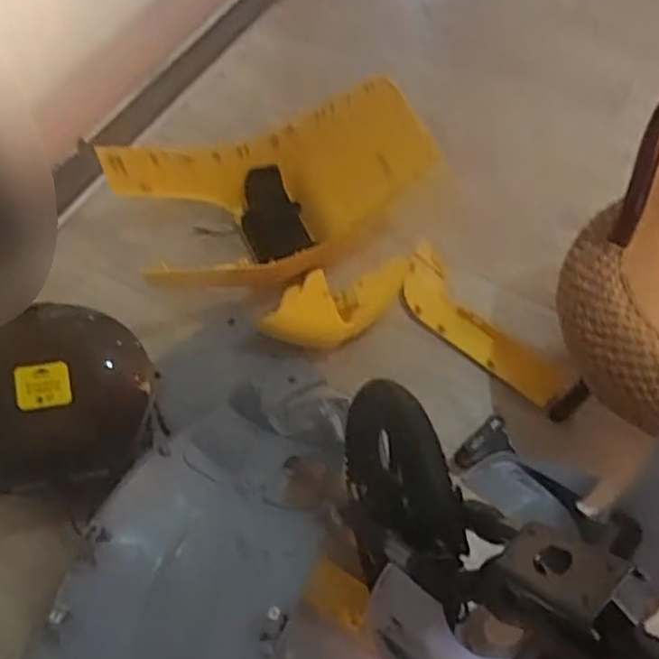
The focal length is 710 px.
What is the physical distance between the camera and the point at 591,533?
2.498 feet

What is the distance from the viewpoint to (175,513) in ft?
3.524

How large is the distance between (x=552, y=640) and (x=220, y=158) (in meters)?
1.069

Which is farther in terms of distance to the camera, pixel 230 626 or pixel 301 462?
pixel 301 462

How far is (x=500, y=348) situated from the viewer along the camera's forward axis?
4.663ft

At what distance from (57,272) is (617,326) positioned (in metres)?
1.107

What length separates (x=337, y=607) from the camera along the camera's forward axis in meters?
1.146

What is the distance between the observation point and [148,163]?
1.386m

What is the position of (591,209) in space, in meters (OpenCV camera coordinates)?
(0.768, -0.348, 2.098)

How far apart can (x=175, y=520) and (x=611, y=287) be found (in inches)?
30.65

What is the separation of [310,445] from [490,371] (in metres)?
0.408

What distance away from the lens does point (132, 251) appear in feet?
5.060

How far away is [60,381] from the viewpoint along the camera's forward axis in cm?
107.7

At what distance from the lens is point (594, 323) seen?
3.653 feet

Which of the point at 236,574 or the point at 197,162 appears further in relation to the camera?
the point at 197,162

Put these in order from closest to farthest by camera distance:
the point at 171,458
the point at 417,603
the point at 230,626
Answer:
the point at 417,603 < the point at 230,626 < the point at 171,458

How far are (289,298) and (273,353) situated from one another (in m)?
0.129

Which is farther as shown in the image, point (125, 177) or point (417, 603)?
point (125, 177)

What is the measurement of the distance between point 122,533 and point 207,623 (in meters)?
0.186

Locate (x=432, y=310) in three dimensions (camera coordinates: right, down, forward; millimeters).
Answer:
(209, -38, 1438)

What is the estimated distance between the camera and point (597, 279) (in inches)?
45.33

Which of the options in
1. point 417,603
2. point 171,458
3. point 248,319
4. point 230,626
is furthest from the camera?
point 248,319

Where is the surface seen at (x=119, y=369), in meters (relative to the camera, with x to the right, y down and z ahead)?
(-0.359, 0.070, 1.214)
